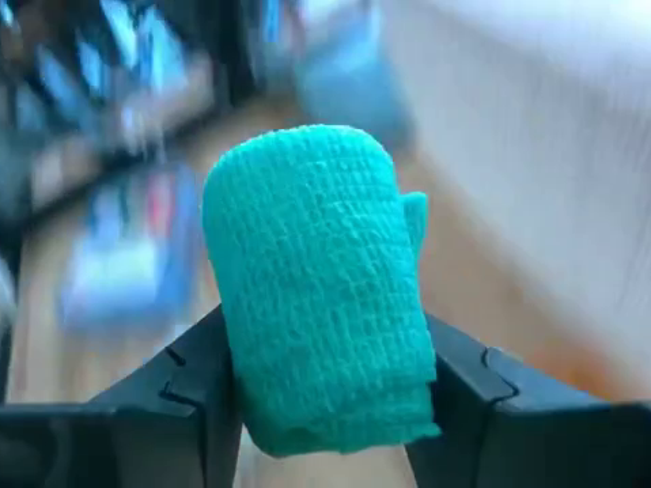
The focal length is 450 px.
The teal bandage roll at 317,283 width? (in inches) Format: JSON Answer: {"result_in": 1.3}
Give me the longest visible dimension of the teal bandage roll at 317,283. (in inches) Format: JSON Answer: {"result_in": 2.1}
